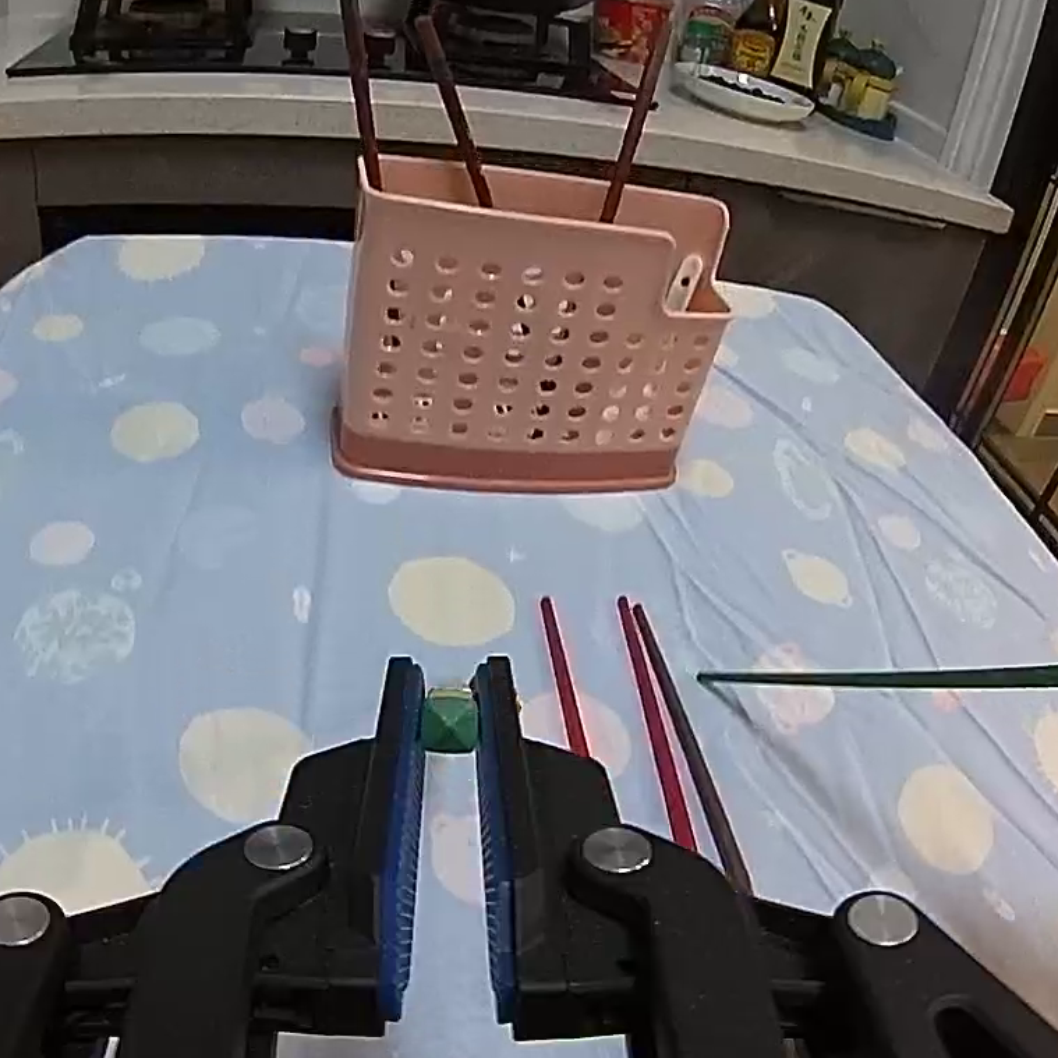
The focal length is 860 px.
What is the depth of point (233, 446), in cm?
42.4
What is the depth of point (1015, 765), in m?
0.319
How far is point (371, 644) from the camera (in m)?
0.338
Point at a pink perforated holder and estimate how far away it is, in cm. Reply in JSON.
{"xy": [519, 349], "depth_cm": 38.7}
